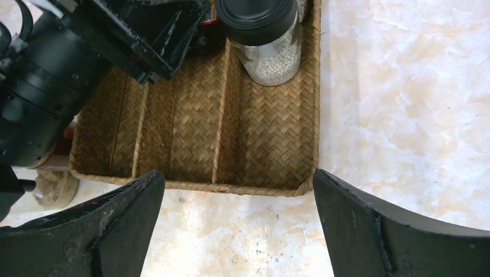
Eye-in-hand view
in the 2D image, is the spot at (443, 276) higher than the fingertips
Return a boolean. false
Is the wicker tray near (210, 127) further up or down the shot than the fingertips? up
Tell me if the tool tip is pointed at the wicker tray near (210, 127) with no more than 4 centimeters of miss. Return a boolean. false
